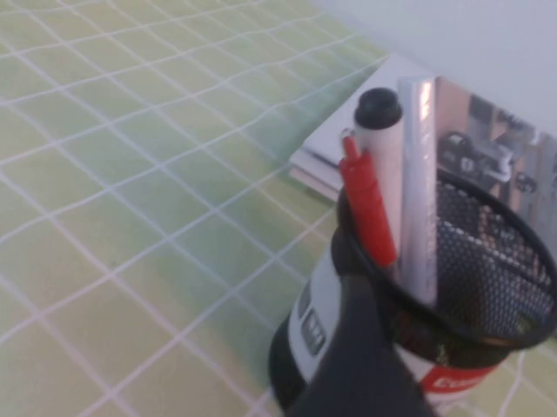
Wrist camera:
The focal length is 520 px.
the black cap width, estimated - 1.4 centimeters
